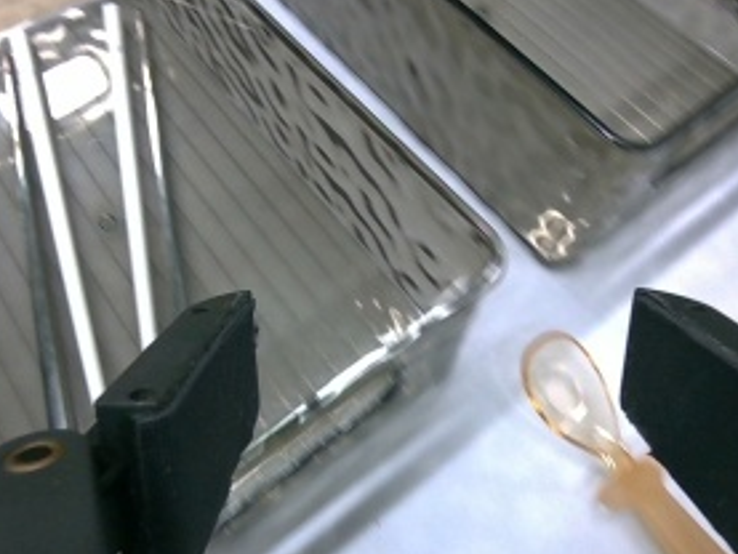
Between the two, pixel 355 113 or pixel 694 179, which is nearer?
pixel 355 113

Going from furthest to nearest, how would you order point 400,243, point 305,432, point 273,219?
point 273,219
point 400,243
point 305,432

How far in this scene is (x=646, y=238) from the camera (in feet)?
0.758

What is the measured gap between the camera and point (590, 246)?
223mm

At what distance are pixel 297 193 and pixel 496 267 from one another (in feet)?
0.398

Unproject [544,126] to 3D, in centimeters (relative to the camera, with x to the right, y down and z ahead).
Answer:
(5.5, -4.7, 17.9)

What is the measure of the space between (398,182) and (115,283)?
0.121 metres

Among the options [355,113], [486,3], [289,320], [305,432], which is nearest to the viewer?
[305,432]

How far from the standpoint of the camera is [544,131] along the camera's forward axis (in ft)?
0.591

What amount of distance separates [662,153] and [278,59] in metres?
0.122

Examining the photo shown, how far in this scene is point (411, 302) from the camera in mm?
217

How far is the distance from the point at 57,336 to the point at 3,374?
0.021 m

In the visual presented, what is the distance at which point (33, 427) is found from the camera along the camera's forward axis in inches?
7.81

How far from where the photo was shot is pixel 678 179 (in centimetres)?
24.3

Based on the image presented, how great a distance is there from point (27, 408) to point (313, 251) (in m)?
0.113

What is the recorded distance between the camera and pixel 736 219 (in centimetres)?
23.5

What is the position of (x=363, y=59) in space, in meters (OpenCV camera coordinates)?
(-0.002, -0.095, 0.256)

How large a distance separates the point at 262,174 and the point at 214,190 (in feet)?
0.068

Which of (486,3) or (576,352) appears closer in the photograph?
(576,352)

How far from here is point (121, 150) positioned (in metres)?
0.250

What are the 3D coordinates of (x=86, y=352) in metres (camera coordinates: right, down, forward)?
(-0.100, 0.027, 0.210)

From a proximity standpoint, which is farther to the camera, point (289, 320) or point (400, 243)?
point (289, 320)

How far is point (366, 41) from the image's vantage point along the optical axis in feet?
0.803
